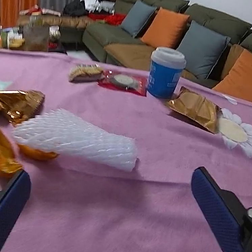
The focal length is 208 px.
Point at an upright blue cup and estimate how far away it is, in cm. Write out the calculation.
Pixel: (165, 77)
Opposite edges: (149, 66), (179, 79)
Size in pixels = sqrt((179 - 149)^2 + (79 - 66)^2) = 33 px
Physical size ≈ 5.3 cm
Depth = focal length * physical size / size in pixels = 208 * 5.3 / 33 = 33.4 cm
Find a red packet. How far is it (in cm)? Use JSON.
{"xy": [125, 83], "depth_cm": 36.0}
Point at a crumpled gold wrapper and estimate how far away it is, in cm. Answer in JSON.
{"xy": [13, 102], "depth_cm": 24.9}
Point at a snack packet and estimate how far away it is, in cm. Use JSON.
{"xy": [86, 73], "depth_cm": 34.9}
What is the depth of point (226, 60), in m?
1.243
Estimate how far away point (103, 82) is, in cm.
35.3
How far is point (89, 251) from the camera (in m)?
0.133
